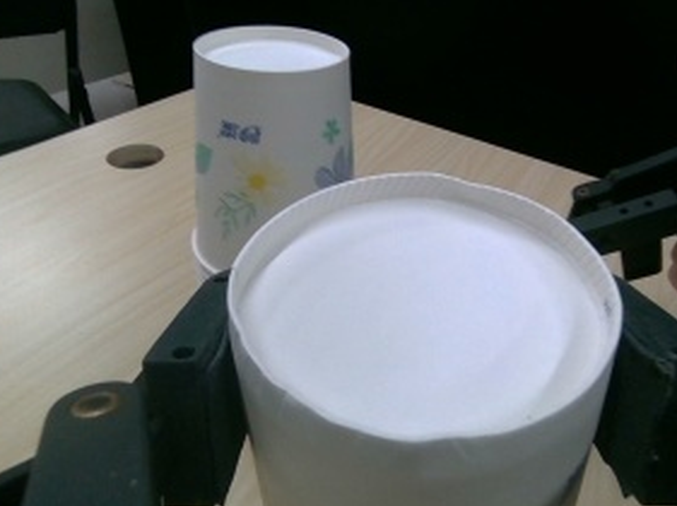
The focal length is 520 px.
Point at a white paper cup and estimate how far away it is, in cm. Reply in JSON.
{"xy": [425, 299], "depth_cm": 8.0}
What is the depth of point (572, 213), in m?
0.245
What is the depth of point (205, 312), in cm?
8.5
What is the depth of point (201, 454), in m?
0.074
